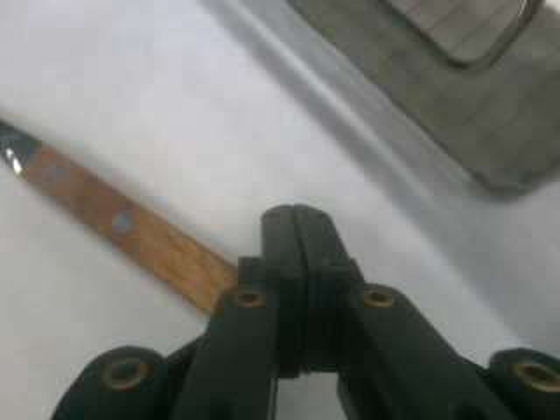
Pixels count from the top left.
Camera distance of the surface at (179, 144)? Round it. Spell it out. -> Thirteen centimetres.
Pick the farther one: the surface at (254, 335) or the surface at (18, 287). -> The surface at (18, 287).
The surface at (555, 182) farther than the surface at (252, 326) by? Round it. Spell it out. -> Six centimetres.
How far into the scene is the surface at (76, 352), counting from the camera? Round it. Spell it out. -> Eleven centimetres.
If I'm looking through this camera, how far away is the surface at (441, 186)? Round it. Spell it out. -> Twelve centimetres.
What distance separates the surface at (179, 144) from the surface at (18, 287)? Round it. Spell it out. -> Seven centimetres.
